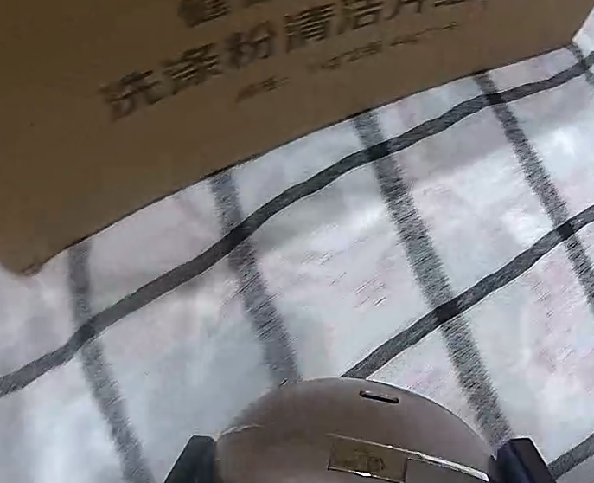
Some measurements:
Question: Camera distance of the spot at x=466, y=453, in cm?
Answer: Depth: 9.6 centimeters.

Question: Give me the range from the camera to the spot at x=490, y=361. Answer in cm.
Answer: Looks like 14.5 centimeters.

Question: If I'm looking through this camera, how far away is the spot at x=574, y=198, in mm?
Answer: It's about 167 millimeters away.

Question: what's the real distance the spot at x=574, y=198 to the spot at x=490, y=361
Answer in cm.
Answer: Approximately 6.9 centimeters.

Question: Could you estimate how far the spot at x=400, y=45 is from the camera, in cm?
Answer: It's about 14.9 centimeters away.

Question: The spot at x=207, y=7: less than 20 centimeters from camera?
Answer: yes

